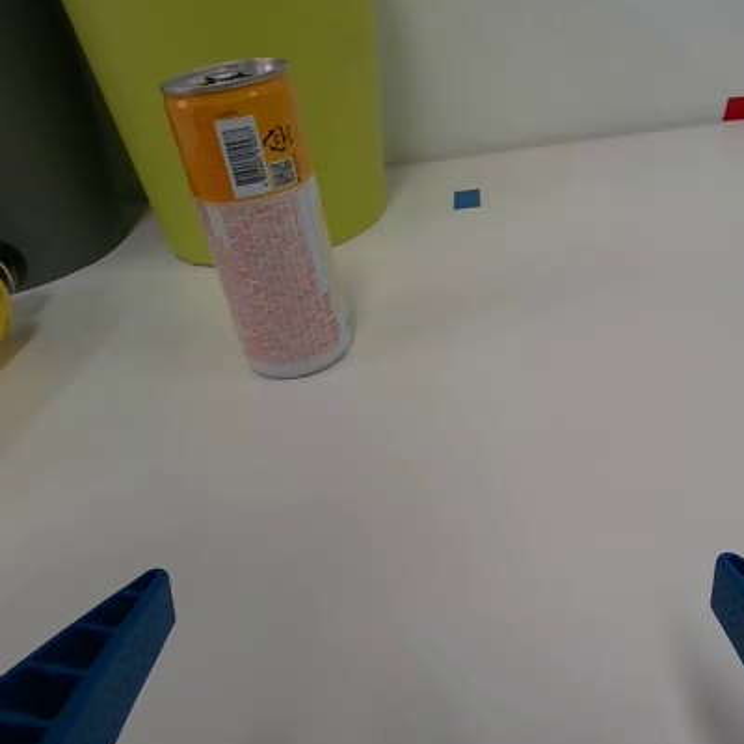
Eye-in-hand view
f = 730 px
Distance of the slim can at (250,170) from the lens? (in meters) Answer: 0.287
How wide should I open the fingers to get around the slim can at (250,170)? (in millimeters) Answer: 48
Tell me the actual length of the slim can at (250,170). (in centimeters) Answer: 13.6
